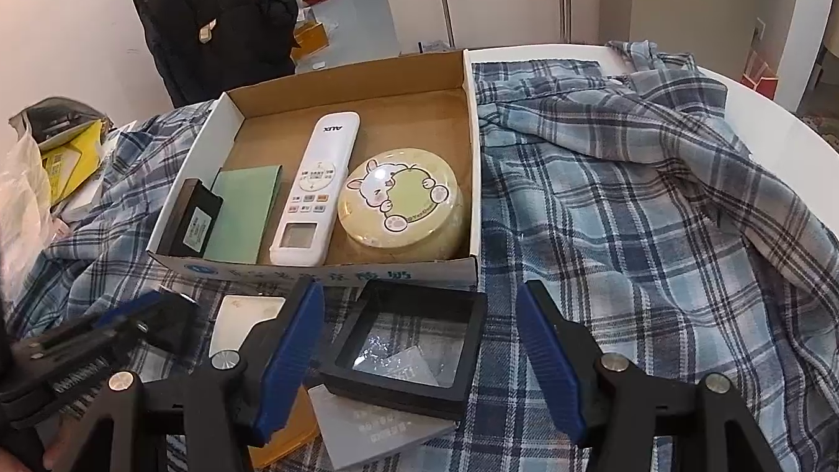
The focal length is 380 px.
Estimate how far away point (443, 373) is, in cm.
18.7
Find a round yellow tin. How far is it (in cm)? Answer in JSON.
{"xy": [403, 204], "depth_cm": 20.4}
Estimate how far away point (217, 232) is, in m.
0.274
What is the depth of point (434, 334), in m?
0.203
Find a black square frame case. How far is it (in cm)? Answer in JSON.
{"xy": [412, 347], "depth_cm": 18.2}
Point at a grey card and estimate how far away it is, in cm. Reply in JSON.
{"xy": [381, 434], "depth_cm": 15.1}
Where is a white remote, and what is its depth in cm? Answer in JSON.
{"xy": [316, 189], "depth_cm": 26.7}
